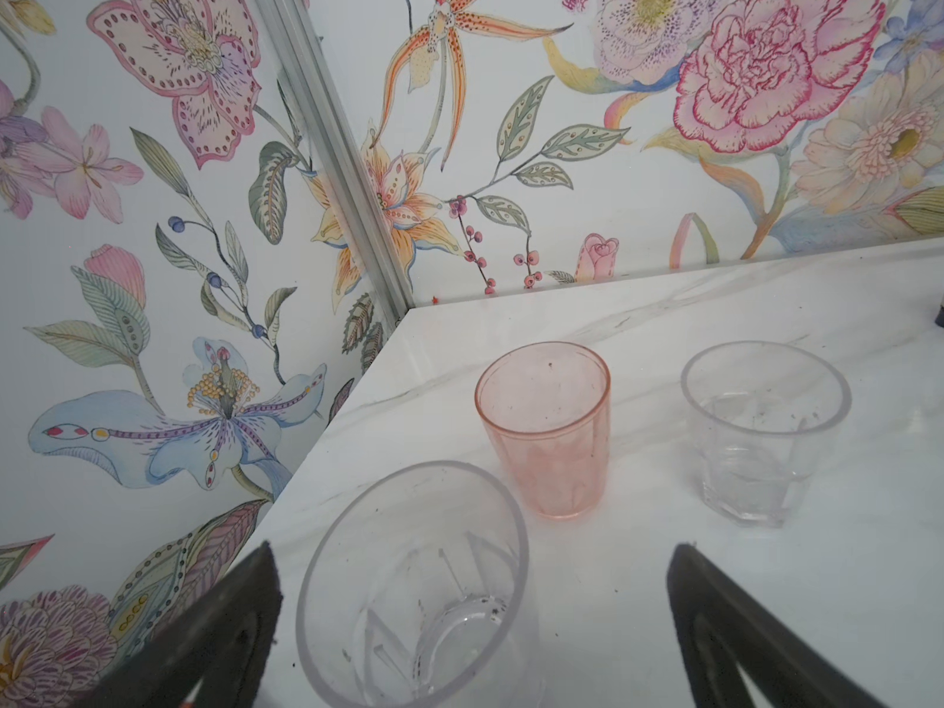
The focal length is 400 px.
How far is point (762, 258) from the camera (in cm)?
44.2
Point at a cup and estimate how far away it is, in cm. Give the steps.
Pixel: (564, 436)
Edges: (486, 429), (609, 431)
Apparent size = sqrt((609 - 486)**2 + (431 - 429)**2) = 123 px
Actual size ~ 6.3 cm
Depth = focal length * actual size / apparent size = 400 * 6.3 / 123 = 20.5 cm
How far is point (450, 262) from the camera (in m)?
0.54
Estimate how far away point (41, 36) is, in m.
0.25
